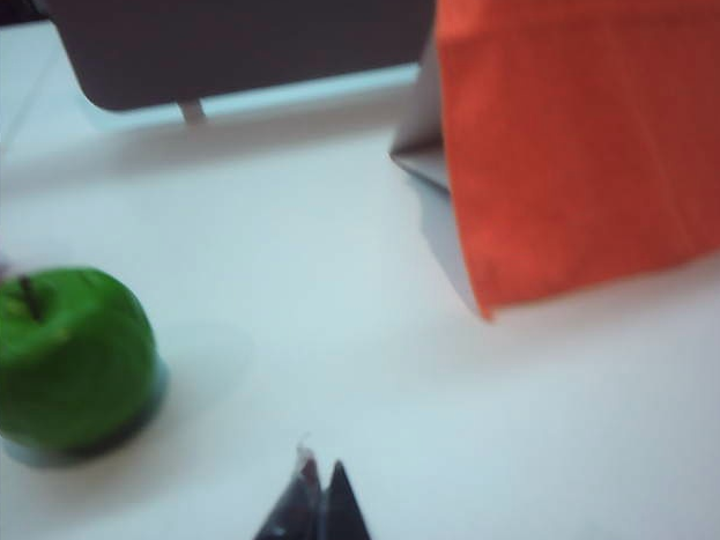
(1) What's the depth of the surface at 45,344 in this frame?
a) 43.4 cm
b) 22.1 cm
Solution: b) 22.1 cm
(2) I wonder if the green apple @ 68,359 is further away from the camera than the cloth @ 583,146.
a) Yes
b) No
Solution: b) No
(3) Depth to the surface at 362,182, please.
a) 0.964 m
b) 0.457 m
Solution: b) 0.457 m
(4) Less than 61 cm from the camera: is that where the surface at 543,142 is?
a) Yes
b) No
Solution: a) Yes
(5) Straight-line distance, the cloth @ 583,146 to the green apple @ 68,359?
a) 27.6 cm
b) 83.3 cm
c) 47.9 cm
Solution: a) 27.6 cm
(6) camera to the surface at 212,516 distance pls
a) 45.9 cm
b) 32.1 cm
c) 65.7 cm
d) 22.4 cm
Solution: d) 22.4 cm
